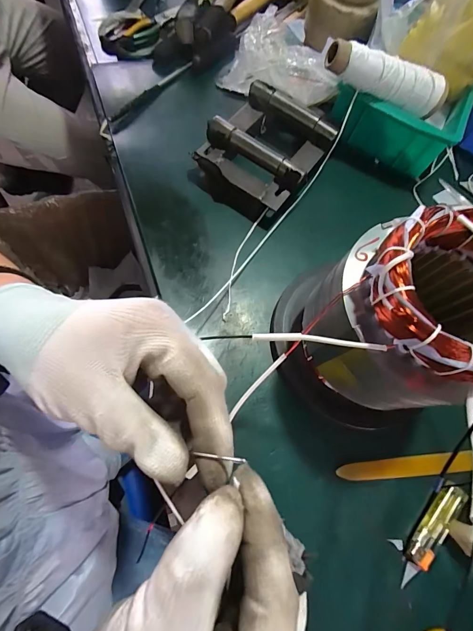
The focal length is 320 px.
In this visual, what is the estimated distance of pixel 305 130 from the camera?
0.472 metres

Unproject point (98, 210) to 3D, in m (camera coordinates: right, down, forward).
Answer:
(-0.330, -0.248, 0.739)

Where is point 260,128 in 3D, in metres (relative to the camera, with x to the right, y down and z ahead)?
(0.032, -0.271, 0.471)

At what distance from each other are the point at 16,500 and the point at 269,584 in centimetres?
19.3

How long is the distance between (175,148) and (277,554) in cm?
47.4

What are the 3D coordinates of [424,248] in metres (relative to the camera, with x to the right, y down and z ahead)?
(0.151, -0.054, 0.267)

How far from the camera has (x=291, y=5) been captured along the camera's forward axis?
0.576 m

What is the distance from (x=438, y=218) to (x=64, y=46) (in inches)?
39.32

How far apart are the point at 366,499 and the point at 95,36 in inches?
30.16

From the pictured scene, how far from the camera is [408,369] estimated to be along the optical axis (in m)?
0.241

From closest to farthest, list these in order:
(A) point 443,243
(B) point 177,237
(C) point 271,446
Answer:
(A) point 443,243 → (C) point 271,446 → (B) point 177,237

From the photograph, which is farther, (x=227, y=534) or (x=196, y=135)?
(x=196, y=135)

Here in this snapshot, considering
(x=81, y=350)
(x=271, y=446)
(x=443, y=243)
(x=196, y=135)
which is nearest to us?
(x=81, y=350)

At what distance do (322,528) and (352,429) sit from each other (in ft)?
0.323

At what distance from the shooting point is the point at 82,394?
14.0 centimetres

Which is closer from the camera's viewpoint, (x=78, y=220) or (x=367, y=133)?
(x=367, y=133)

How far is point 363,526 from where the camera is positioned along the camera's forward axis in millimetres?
309

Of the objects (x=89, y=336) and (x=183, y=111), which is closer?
(x=89, y=336)

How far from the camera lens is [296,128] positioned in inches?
18.58

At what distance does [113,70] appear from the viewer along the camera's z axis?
48.2 centimetres

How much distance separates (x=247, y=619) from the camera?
115mm

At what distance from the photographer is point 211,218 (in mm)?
420

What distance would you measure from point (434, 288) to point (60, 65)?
3.346 ft
